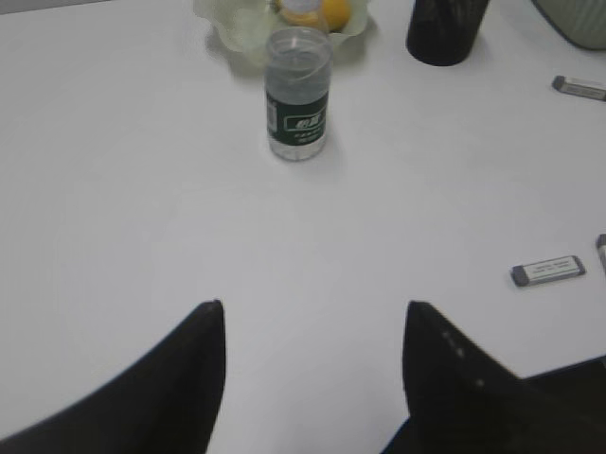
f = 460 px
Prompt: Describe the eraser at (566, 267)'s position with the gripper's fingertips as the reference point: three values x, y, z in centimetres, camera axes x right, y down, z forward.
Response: (21.9, 1.2, 27.5)

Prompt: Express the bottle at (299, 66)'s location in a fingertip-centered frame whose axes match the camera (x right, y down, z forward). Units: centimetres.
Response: (-0.5, -15.1, 25.5)

